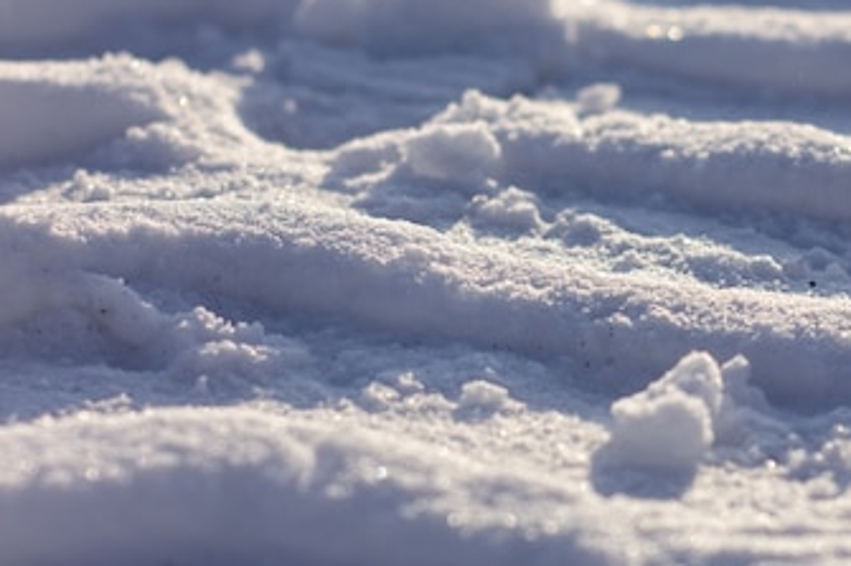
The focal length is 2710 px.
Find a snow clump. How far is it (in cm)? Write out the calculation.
Location: (669, 420)
Edges: (613, 463), (722, 371)
Size in pixels = sqrt((722 - 613)^2 + (463 - 371)^2) = 143 px
Real size: about 4.2 cm
Distance from the camera = focal length * real size / size in pixels = 2710 * 4.2 / 143 = 79.6 cm
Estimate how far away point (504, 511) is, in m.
0.76
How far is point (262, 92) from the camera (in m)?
0.99
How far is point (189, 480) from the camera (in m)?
0.77
